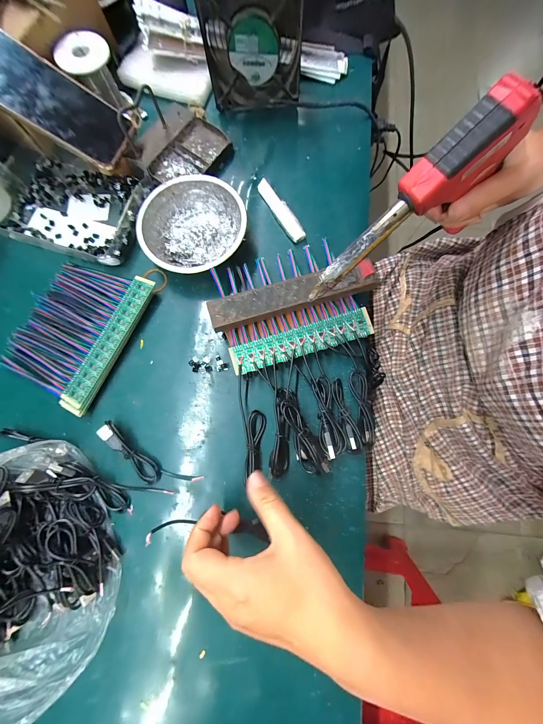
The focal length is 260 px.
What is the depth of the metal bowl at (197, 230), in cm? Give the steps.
Opposite edges: (135, 224), (247, 224)
Physical size ≈ 13.9 cm
Size in pixels = 247 − 135 = 112 px
Depth = focal length × physical size / size in pixels = 260 × 13.9 / 112 = 32.3 cm
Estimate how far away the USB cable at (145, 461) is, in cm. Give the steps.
Opposite edges: (105, 421), (201, 480)
Physical size ≈ 12.2 cm
Size in pixels = √((201 − 105)² + (480 − 421)²) = 113 px
Depth = focal length × physical size / size in pixels = 260 × 12.2 / 113 = 28.1 cm
